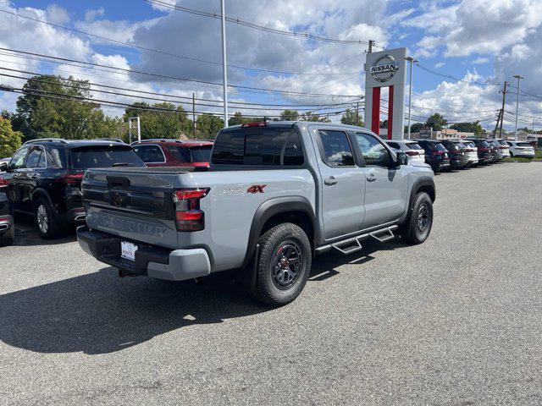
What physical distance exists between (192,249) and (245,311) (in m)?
1.09

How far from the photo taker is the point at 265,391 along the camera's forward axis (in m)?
2.85

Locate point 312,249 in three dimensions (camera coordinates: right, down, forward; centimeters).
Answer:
(47, 52, 474)

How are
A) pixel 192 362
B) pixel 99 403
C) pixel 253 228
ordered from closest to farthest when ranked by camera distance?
pixel 99 403 < pixel 192 362 < pixel 253 228

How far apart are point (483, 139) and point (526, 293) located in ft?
84.8

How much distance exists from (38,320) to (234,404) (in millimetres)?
2412

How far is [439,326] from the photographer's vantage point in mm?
3783

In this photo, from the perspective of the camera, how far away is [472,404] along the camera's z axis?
2670 mm

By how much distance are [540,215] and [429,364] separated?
8.00 m

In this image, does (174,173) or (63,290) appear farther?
(63,290)

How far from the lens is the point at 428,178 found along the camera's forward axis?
272 inches

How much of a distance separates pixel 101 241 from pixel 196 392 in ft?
6.19

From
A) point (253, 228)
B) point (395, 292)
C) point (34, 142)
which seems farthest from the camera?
point (34, 142)

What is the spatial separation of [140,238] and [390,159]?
3724 millimetres

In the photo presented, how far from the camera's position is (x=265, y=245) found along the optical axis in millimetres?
3961

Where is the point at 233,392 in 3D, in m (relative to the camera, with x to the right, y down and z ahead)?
(-0.26, 1.29, 2.84)

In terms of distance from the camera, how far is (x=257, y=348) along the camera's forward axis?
3449 mm

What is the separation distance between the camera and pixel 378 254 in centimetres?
626

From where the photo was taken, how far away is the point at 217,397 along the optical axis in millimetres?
2777

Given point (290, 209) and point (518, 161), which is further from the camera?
point (518, 161)

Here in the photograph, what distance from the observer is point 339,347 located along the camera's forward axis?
3438mm

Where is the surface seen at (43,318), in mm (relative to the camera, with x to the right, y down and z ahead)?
(-2214, 1125, 4074)

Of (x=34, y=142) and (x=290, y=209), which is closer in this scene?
(x=290, y=209)
